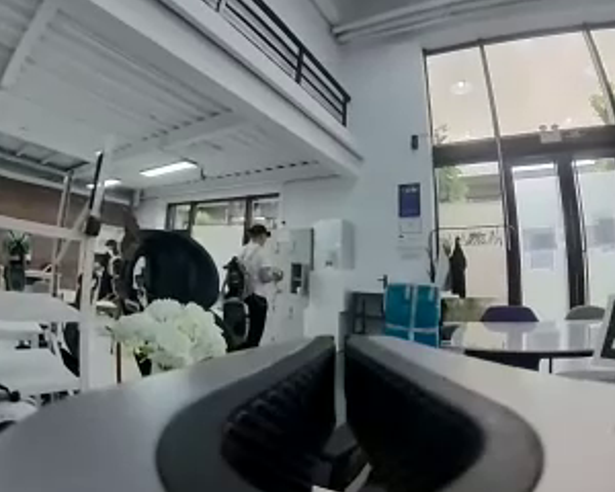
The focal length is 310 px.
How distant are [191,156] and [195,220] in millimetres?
2184

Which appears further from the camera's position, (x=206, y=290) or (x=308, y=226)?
(x=308, y=226)

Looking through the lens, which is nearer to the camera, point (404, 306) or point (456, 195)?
point (404, 306)

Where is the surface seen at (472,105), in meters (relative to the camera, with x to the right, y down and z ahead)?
(2.395, -2.000, 3.789)

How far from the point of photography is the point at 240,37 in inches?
84.84

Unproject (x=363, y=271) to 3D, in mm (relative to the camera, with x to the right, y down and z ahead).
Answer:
(777, 369, 4306)

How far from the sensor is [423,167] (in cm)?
397.8

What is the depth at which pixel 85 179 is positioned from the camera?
5442 millimetres

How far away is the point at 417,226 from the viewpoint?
397.1 cm

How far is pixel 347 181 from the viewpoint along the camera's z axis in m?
4.53

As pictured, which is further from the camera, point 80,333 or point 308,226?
point 308,226

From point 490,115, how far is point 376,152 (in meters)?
1.78

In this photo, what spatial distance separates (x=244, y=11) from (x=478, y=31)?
11.934 ft

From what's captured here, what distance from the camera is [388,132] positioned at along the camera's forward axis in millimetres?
4255

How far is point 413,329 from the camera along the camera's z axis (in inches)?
120.03

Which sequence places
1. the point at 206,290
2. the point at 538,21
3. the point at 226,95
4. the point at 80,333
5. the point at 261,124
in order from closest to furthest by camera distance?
the point at 206,290
the point at 80,333
the point at 226,95
the point at 261,124
the point at 538,21

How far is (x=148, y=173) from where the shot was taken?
444.6cm

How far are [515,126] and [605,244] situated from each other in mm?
2023

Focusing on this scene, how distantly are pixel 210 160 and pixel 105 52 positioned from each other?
109.05 inches

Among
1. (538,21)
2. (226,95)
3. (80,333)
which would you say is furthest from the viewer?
(538,21)

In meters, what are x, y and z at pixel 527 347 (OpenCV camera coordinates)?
(0.940, 0.484, 1.160)

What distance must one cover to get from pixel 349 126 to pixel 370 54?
4.529ft

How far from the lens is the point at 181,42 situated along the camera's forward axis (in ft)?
5.82
